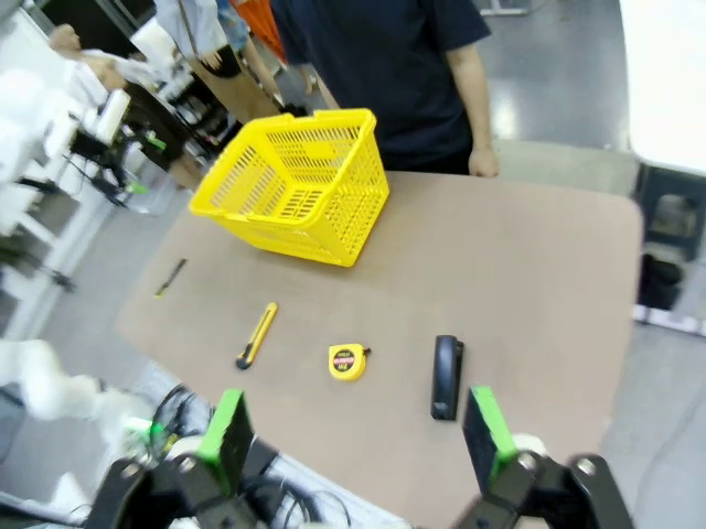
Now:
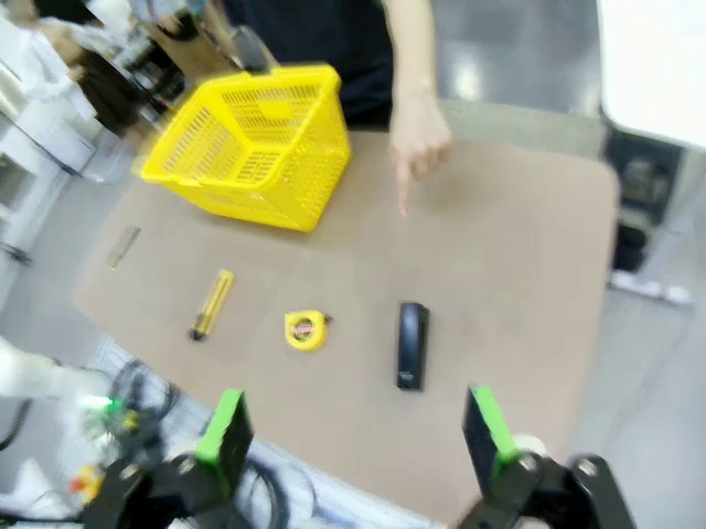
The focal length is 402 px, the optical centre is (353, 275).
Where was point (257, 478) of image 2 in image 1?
[294, 504]
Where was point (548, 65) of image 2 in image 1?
[582, 100]
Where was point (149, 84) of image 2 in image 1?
[193, 119]
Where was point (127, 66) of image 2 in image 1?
[171, 101]
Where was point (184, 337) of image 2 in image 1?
[230, 366]
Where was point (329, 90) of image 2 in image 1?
[368, 132]
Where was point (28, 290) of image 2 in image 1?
[68, 314]
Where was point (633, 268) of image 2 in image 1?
[670, 304]
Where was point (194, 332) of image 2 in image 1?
[241, 361]
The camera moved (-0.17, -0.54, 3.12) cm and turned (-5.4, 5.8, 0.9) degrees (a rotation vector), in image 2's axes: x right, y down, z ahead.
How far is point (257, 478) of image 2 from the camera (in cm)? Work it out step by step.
Same point in image 1: (294, 504)
Lens distortion: too large to triangulate
Estimated depth ≈ 68.3 cm
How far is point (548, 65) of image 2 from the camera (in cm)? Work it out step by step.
Same point in image 1: (582, 100)
Lens distortion: too large to triangulate
Estimated depth ≈ 185.4 cm
